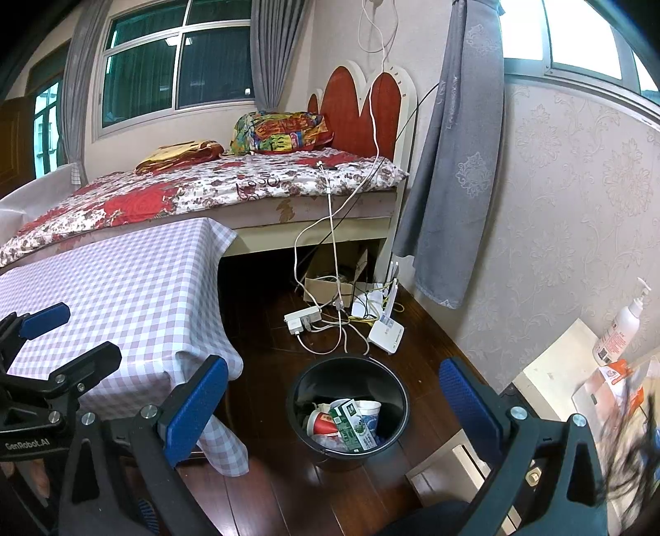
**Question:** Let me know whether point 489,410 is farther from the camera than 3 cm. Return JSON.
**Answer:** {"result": true}

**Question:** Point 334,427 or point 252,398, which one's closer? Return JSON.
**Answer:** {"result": "point 334,427"}

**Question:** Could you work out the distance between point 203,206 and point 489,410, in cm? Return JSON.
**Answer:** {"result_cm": 79.9}

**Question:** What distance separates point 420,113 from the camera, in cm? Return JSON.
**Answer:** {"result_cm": 73.9}

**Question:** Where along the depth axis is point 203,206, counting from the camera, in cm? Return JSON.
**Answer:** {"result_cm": 66.8}

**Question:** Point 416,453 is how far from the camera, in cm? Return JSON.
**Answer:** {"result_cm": 55.8}

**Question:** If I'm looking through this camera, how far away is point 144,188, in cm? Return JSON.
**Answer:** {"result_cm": 72.4}

